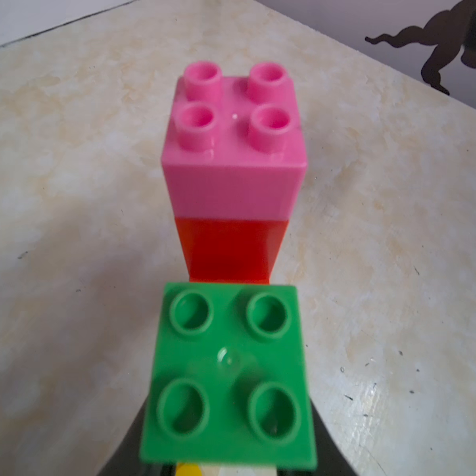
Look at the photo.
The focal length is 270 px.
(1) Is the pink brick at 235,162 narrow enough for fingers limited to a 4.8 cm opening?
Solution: yes
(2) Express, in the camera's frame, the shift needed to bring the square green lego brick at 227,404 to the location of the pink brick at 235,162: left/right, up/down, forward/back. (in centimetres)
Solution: right 0.2 / up 4.6 / forward 0.5
